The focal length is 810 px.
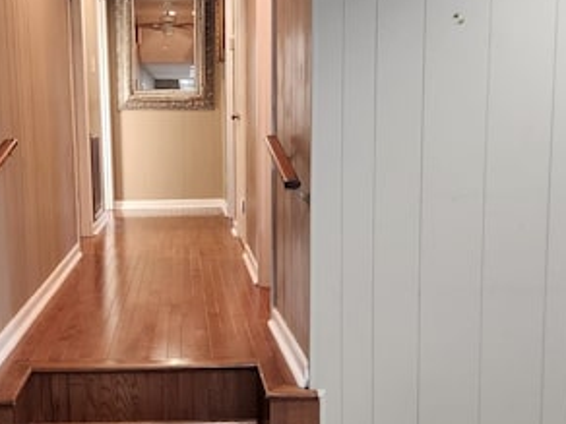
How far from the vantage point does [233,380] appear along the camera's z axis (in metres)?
2.86

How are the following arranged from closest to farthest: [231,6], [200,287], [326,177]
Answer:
[326,177], [200,287], [231,6]

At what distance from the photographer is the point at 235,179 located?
6367mm

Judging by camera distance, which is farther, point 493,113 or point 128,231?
point 128,231

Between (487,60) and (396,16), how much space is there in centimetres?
30

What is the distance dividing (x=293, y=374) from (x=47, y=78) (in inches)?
91.4

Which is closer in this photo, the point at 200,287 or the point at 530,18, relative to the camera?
the point at 530,18

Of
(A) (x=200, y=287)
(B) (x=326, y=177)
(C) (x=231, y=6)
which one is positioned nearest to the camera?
(B) (x=326, y=177)

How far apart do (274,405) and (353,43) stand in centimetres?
112

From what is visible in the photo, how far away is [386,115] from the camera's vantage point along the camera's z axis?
247 centimetres

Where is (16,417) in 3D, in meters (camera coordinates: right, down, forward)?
(-0.86, 0.66, 2.54)

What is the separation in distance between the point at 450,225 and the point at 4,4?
196cm

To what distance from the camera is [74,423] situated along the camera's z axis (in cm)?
279

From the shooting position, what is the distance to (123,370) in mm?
2805

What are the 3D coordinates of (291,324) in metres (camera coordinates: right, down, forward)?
(0.03, 0.41, 2.95)

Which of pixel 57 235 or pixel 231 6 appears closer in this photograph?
pixel 57 235

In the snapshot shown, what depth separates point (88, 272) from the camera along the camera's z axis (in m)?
4.68

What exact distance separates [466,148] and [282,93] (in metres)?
1.02

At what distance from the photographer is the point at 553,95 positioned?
2525 mm

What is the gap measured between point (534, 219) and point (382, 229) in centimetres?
46

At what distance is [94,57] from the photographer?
655 centimetres

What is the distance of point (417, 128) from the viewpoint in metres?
2.49

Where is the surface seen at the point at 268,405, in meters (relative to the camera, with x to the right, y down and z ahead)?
(-0.05, 0.61, 2.53)
